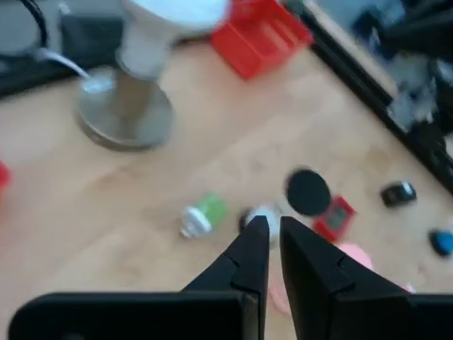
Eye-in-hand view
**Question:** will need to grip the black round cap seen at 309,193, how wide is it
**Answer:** 0.064 m

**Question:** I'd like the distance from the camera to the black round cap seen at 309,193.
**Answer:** 0.402 m

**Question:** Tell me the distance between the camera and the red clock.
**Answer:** 0.377 m

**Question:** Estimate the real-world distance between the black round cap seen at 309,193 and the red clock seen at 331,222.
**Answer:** 0.048 m

